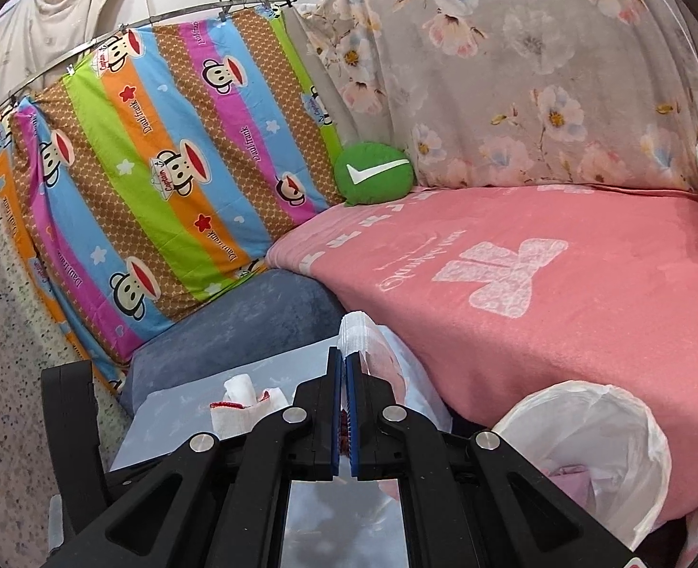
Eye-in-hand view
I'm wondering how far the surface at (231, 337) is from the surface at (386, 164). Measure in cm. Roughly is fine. 95cm.
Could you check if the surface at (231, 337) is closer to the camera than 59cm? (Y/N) N.
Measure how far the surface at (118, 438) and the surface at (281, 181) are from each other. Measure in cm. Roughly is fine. 121cm.
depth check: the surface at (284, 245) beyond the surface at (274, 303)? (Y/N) Y.
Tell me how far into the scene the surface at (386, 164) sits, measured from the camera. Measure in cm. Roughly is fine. 123cm.
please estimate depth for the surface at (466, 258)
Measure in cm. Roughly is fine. 60cm.
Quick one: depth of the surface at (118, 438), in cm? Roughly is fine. 72cm.
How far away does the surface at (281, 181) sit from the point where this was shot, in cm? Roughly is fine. 114cm.
